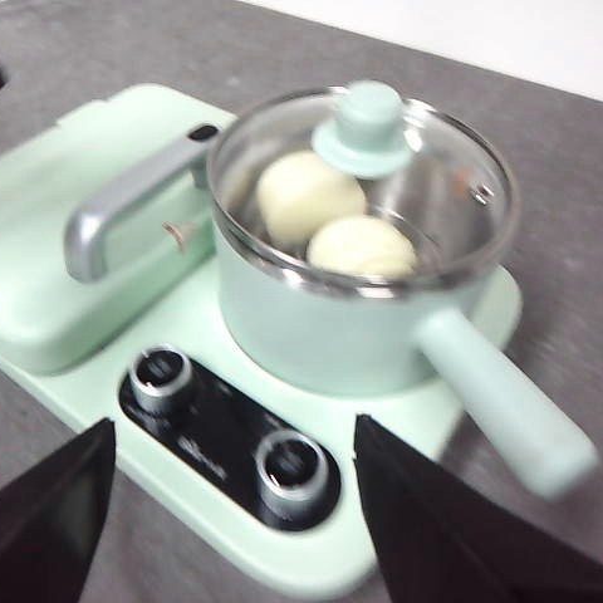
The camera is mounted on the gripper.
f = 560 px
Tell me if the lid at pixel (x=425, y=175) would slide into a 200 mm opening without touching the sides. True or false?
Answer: true
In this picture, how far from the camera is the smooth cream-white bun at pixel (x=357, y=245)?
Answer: around 296 mm
